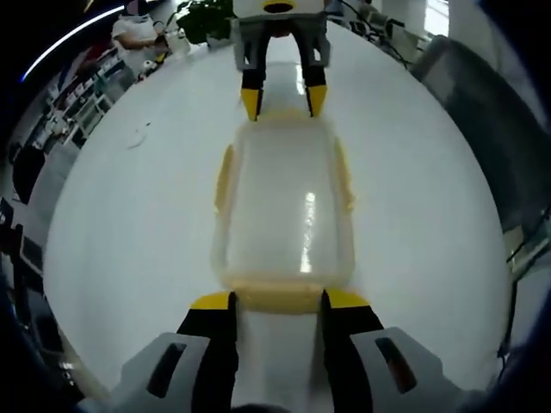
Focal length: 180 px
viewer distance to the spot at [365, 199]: 0.152m
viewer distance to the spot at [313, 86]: 0.161m
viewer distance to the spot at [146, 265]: 0.148m
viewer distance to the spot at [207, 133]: 0.216m
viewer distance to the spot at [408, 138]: 0.177m
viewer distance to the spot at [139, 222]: 0.171m
